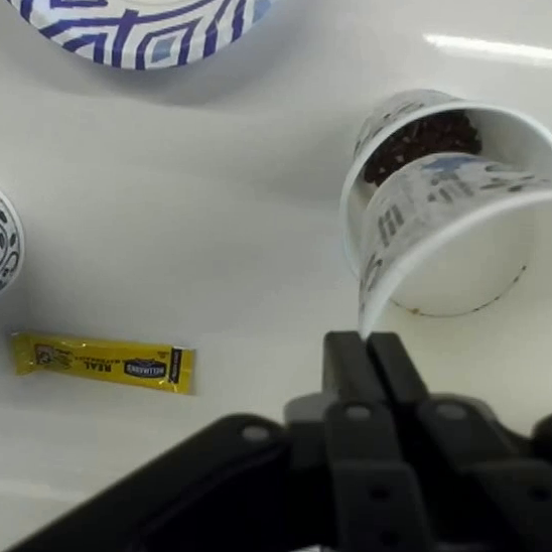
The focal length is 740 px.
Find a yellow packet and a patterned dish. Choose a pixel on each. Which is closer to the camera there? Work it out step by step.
Yellow packet: at (128, 363), depth: about 44.4 cm
Patterned dish: at (132, 28), depth: about 34.6 cm
Comparison: 34.6 < 44.4
Closer to the camera: patterned dish
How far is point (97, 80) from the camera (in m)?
0.380
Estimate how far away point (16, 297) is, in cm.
44.1
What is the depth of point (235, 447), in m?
0.116
